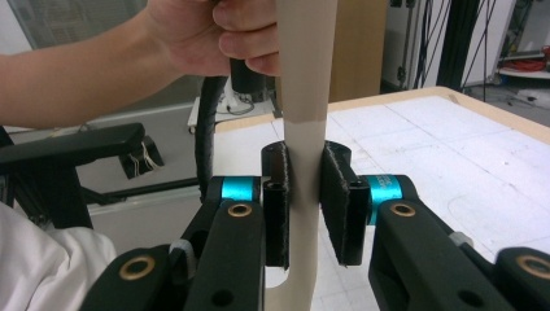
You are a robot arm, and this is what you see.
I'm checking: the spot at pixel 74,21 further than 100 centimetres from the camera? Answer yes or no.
yes
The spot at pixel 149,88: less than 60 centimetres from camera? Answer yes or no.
yes
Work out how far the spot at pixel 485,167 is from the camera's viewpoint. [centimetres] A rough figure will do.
Seen from the camera, the spot at pixel 485,167 lies at a depth of 39 centimetres.
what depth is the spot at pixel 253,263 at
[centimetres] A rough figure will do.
The spot at pixel 253,263 is at a depth of 5 centimetres.
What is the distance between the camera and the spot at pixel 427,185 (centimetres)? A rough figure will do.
Along the camera's viewing axis, the spot at pixel 427,185 is 37 centimetres out.
